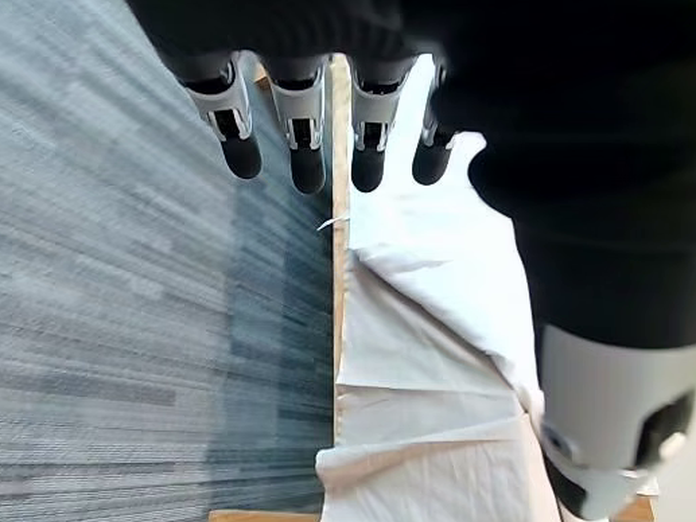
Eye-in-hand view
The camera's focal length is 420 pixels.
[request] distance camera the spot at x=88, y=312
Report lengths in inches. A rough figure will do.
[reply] 25
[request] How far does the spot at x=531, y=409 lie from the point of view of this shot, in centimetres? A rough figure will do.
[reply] 58
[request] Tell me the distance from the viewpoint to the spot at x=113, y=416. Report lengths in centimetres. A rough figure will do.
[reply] 64
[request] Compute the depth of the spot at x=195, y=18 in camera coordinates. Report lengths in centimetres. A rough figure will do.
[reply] 8
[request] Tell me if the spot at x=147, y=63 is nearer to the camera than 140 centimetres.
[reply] Yes
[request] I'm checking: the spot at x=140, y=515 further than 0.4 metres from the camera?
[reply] Yes
